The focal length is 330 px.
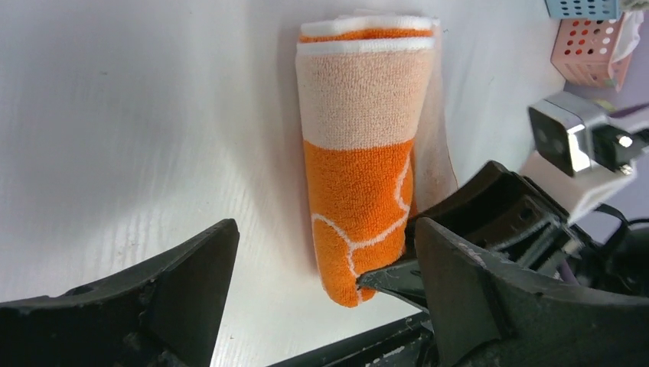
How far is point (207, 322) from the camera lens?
110 mm

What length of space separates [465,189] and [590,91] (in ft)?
2.116

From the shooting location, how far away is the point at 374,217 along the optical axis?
0.190 metres

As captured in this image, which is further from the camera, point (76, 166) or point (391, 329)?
point (391, 329)

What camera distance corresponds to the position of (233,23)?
16.7 cm

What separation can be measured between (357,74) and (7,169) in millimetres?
144

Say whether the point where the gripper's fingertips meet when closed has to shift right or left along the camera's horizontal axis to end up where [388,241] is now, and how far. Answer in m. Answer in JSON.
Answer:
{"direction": "right", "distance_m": 0.038}

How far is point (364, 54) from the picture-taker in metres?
0.152

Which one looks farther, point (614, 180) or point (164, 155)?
point (614, 180)

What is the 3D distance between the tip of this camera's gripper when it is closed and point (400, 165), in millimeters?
61

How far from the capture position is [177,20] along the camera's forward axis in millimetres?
149

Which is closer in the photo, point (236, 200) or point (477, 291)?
point (477, 291)

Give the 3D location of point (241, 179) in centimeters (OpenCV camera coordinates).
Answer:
(-5.1, -0.3, 19.3)

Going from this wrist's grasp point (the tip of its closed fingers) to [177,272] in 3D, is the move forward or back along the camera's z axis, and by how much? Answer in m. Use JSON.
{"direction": "back", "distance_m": 0.060}

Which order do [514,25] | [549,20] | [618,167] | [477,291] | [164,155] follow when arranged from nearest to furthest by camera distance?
[477,291] < [164,155] < [618,167] < [514,25] < [549,20]

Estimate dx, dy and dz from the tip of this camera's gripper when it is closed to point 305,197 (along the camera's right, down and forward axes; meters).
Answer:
(-0.015, -0.009, 0.084)

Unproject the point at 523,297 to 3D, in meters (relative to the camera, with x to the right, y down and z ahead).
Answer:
(0.039, 0.023, 0.066)

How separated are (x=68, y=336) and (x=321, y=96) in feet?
0.448

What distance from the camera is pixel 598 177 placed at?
0.620 feet

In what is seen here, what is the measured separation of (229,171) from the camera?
0.186 m

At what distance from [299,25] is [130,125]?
10.9 centimetres

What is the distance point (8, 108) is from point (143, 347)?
0.107 metres

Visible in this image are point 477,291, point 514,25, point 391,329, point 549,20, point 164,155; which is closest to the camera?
point 477,291

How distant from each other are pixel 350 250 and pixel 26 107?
6.43 inches

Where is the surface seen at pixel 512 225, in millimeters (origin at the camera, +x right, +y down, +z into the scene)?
(109, 25, 196)

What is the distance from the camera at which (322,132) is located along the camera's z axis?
174mm

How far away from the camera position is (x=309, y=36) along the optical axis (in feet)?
0.536
